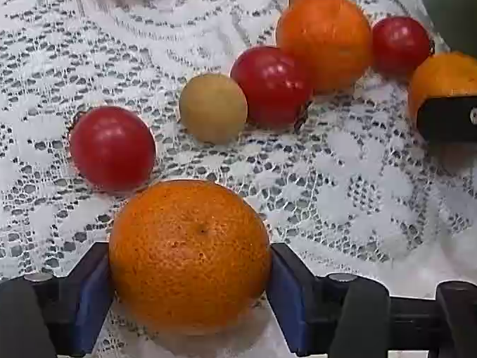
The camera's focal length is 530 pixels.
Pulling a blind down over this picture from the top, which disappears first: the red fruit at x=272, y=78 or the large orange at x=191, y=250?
The red fruit.
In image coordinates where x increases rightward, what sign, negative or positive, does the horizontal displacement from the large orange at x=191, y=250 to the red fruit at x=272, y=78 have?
Positive.
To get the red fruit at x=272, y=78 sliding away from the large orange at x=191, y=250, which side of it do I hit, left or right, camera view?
Left.
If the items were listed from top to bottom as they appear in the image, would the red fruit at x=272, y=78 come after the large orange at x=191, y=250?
No.
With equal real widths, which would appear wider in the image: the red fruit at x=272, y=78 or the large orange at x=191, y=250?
The large orange.
